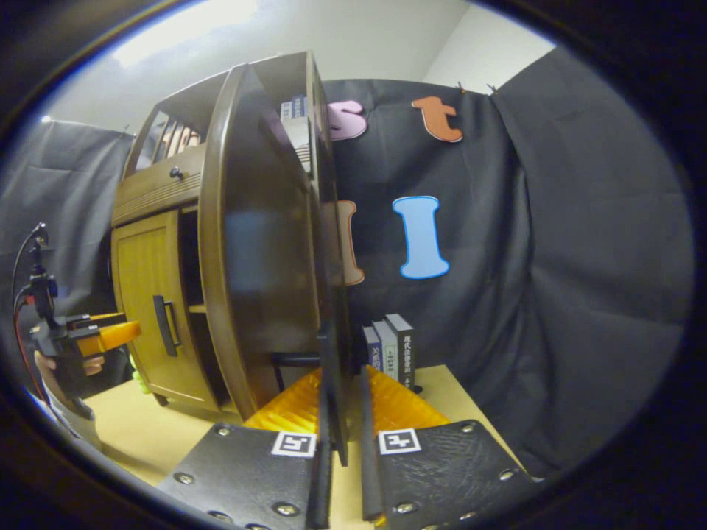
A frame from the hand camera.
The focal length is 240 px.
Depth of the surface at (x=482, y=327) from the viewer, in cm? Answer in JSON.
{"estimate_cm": 72.0}
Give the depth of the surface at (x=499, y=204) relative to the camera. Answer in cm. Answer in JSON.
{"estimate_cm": 69.8}
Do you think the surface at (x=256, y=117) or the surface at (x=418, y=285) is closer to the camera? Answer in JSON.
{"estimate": "surface at (x=256, y=117)"}
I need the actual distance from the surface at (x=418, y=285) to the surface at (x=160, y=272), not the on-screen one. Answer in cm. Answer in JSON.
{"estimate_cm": 72.3}
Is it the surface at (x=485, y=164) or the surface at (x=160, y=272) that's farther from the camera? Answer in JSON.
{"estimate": "surface at (x=485, y=164)"}
